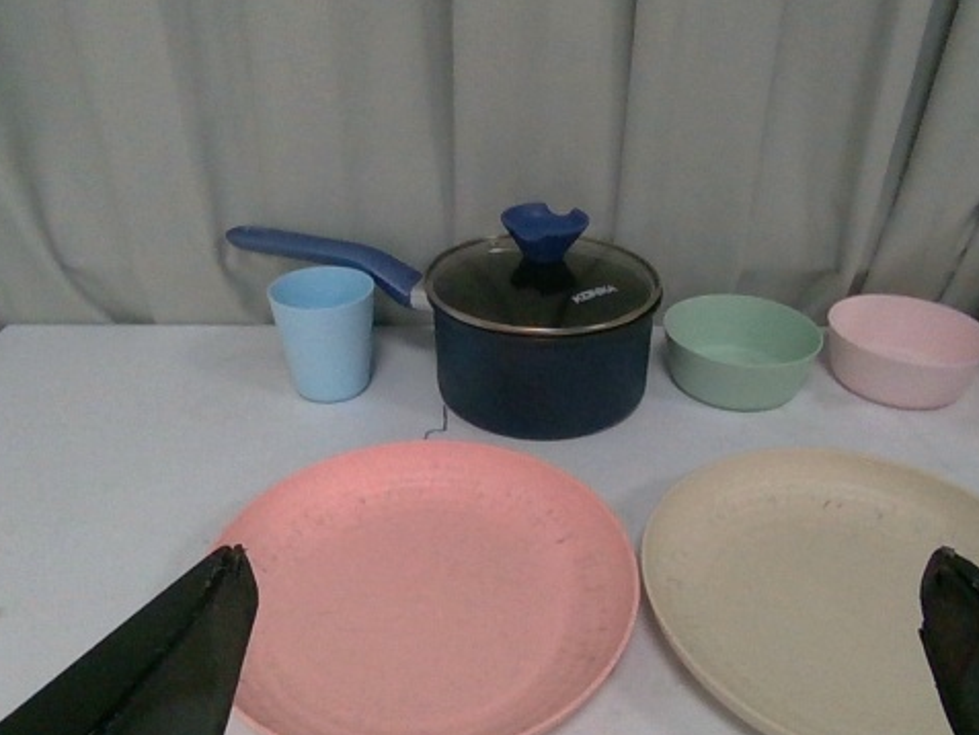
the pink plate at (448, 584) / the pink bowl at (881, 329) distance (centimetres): 44.4
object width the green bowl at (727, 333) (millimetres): 111
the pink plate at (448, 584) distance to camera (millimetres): 451
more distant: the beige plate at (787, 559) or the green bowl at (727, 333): green bowl
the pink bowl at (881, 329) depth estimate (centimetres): 68.0
